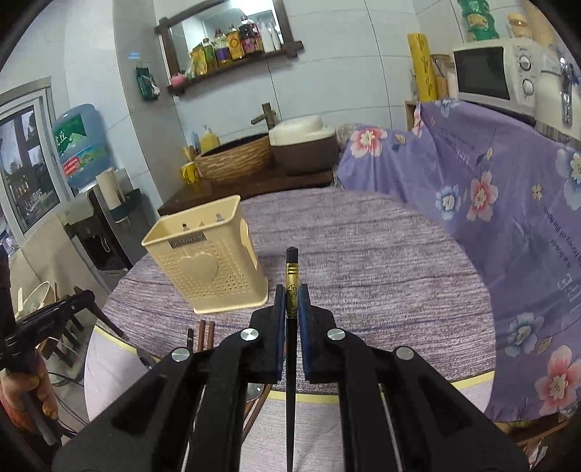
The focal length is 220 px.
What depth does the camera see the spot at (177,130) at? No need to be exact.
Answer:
Somewhere near 1082 mm.
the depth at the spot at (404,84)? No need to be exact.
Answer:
The spot at (404,84) sits about 898 mm away.
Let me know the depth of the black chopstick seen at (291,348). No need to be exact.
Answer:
Approximately 112 mm.
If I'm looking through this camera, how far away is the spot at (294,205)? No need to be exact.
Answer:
Roughly 580 mm from the viewpoint.
